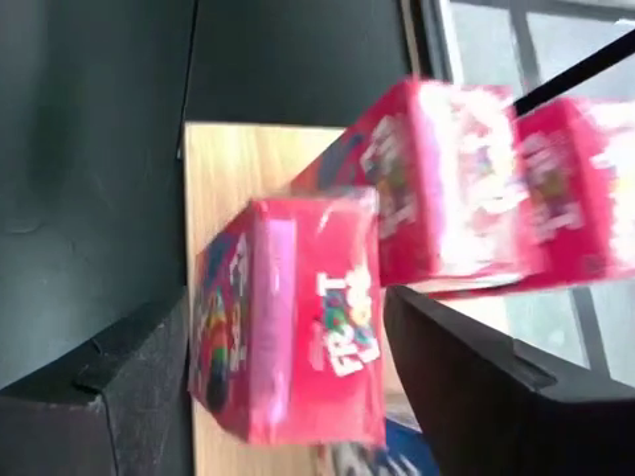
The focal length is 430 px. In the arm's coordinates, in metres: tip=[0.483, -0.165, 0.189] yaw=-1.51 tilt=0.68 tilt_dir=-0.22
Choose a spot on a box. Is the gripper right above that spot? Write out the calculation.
Box: at (269, 257)
Going straight down, the gripper lands at: (298, 309)
Gap right in the picture ≈ -0.008 m
Gap up in the picture ≈ 0.013 m
Picture right, in the arm's axes = (cos(yaw), sin(yaw)) = (cos(-1.51), sin(-1.51)) = (0.061, -0.998)
Picture up, in the arm's axes = (-sin(yaw), cos(yaw)) = (0.998, 0.061)
Move = gap right · picture right + gap up · picture up = -0.008 · (0.061, -0.998) + 0.013 · (0.998, 0.061) = (0.012, 0.009) m
New position = tip + move = (0.483, -0.165) + (0.012, 0.009) = (0.495, -0.156) m
Distance to move = √(0.012² + 0.009²) = 0.015 m
Lined up (within 0.02 m)? 0.015 < 0.02, so yes
